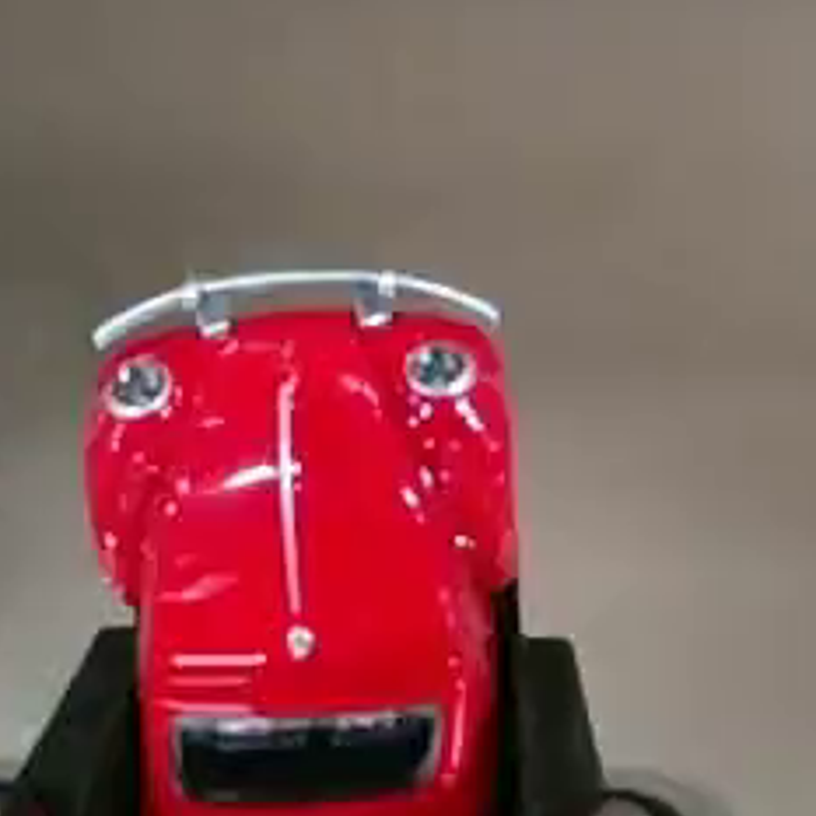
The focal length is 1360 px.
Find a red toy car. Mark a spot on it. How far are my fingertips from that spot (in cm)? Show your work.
Where the fingertips would meet: pixel (340, 701), depth ≈ 15.6 cm
Red toy car: pixel (302, 467), depth ≈ 13.6 cm
Ahead = object depth − fingertip depth = 13.6 − 15.6 = -2.0 cm
Right of the fingertips ≈ -0.3 cm
Down from the fingertips ≈ -3.0 cm
Distance = √(ahead² + right² + down²) = √((-2.0)² + (-0.3)² + (-3.0)²) = 3.6 cm
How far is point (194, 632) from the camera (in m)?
0.13
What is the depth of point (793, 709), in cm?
54.2
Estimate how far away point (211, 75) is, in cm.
46.6
